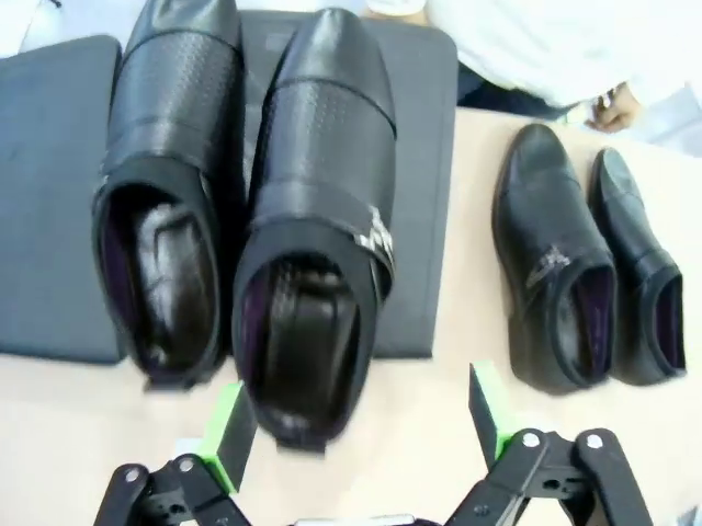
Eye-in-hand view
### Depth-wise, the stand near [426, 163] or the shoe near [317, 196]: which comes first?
the shoe

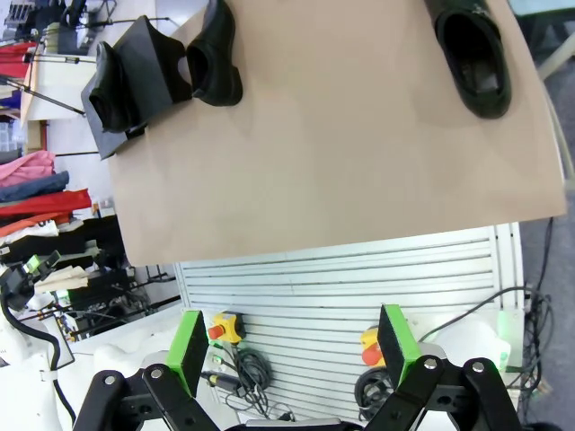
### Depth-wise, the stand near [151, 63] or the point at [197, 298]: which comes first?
the stand near [151, 63]

